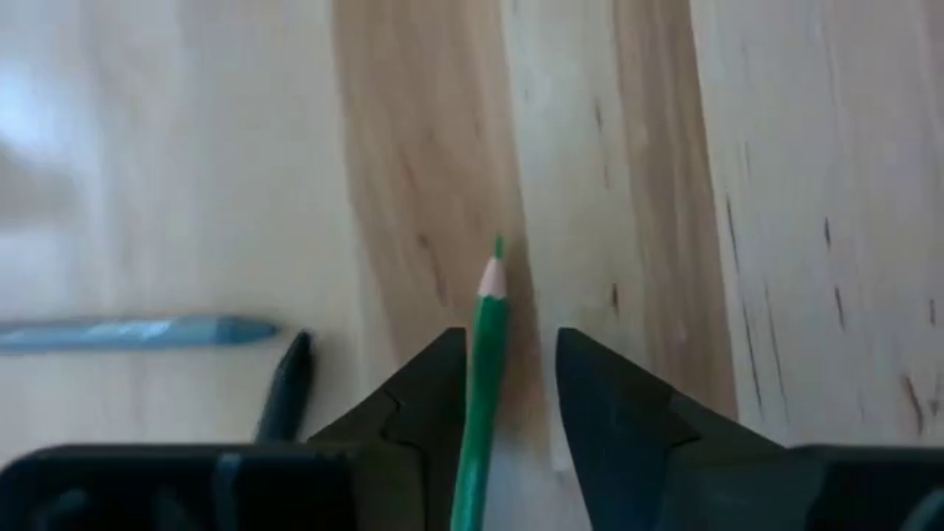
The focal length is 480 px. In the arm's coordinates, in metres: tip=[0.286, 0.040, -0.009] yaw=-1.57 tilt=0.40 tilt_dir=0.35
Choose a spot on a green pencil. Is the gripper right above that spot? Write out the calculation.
Green pencil: pixel (483, 387)
Going straight down, the gripper lands at: (520, 351)
Gap right in the picture ≈ -0.008 m
Gap up in the picture ≈ -0.008 m
Picture right, in the arm's axes = (cos(yaw), sin(yaw)) = (cos(-1.57), sin(-1.57)) = (0.001, -1.000)
Picture up, in the arm's axes = (-sin(yaw), cos(yaw)) = (1.000, 0.001)
Move = gap right · picture right + gap up · picture up = -0.008 · (0.001, -1.000) + (-0.008) · (1.000, 0.001) = (-0.008, 0.008) m
New position = tip + move = (0.286, 0.040) + (-0.008, 0.008) = (0.278, 0.048) m
Distance to move = √((-0.008)² + 0.008²) = 0.011 m
Lined up (within 0.02 m)? 0.011 < 0.02, so yes
